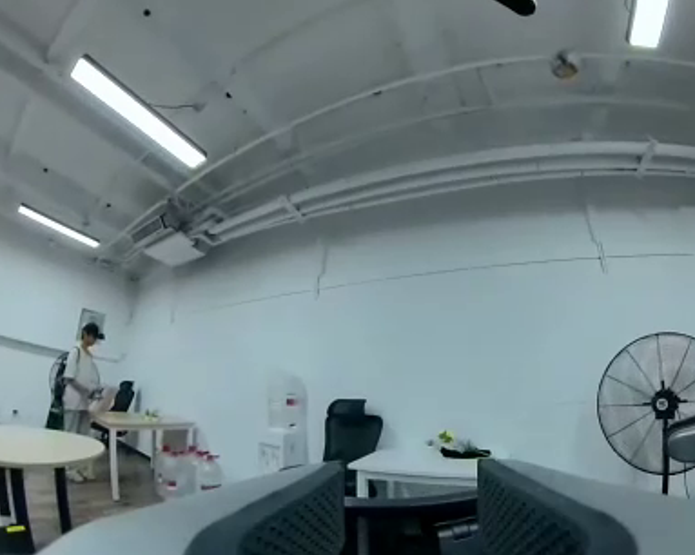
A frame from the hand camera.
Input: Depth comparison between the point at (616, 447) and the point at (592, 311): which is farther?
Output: point at (592, 311)
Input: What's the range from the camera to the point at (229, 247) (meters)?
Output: 4.41
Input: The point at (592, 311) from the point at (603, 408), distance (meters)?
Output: 0.88
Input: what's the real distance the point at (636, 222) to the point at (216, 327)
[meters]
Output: 5.05
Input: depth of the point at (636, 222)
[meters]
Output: 1.72
